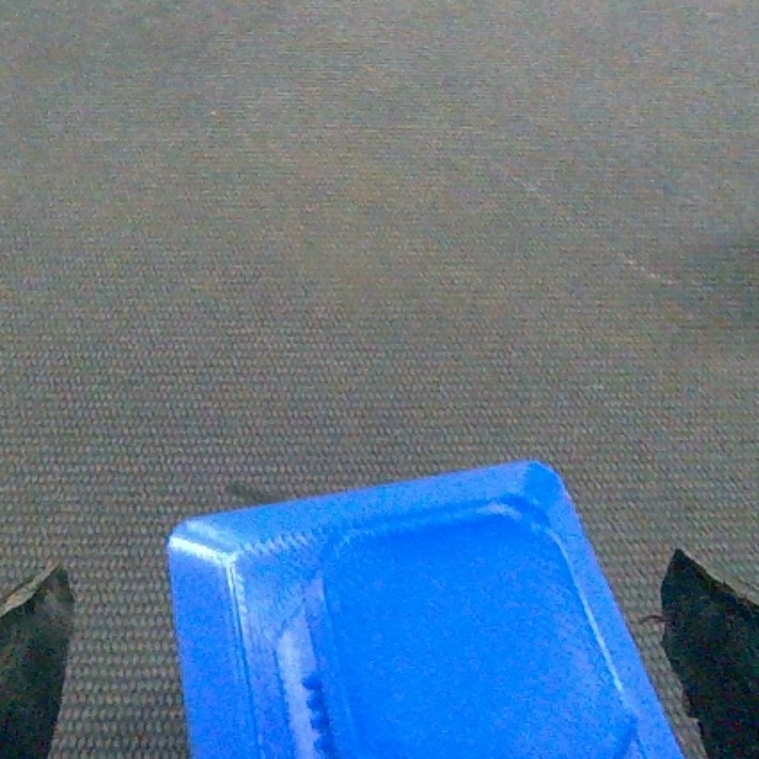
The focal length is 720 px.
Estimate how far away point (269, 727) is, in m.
0.067
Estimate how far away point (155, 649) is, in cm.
14.1
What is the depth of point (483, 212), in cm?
21.3
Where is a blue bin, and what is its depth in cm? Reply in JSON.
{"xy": [412, 665], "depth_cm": 6.7}
